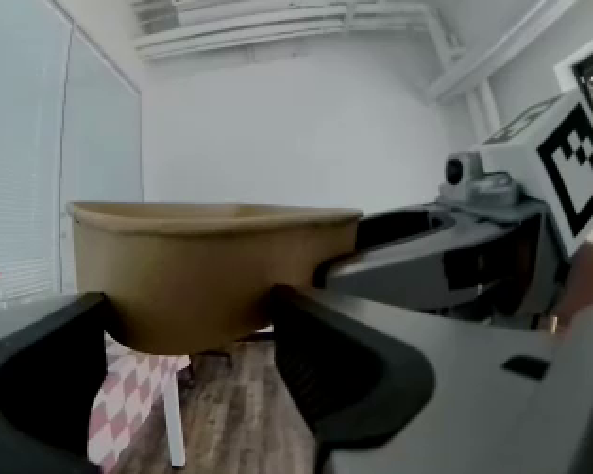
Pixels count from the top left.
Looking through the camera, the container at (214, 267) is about 9.1 cm away.
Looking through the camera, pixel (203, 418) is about 153.0 cm away.
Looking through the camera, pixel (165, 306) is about 8.7 cm away.
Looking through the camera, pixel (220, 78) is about 238.2 cm away.
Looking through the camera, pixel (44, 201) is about 95.5 cm away.
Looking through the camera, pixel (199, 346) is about 9.6 cm away.
